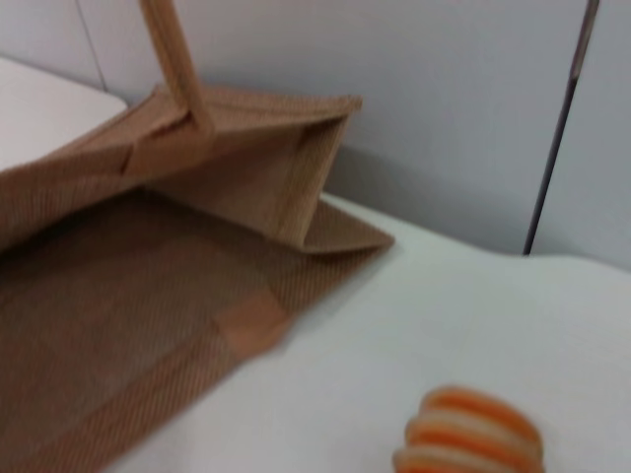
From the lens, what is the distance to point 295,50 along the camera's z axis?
1.287ft

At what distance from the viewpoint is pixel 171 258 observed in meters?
0.374

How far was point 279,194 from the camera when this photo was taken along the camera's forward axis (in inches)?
14.53

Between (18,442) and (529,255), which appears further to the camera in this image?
(529,255)

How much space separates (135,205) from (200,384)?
160mm

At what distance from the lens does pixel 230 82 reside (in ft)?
1.477

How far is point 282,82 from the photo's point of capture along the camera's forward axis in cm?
41.9

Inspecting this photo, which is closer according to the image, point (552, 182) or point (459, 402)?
point (459, 402)

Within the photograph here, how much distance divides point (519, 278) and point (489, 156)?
75 mm

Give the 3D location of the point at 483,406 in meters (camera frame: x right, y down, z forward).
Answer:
(0.068, 0.071, 0.254)

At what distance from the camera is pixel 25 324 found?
343 millimetres

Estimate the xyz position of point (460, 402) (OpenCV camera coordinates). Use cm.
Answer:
(5.9, 7.1, 25.7)

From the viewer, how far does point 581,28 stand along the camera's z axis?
0.285 metres

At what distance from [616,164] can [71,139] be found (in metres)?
0.395

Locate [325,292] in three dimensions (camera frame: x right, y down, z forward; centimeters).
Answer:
(0.2, 3.2, 34.6)

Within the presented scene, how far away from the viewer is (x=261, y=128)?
36.7 cm

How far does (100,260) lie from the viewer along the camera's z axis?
0.377 metres

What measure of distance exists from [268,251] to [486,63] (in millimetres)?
167

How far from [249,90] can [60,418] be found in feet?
0.852

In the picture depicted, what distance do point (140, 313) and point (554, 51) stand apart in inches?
10.26
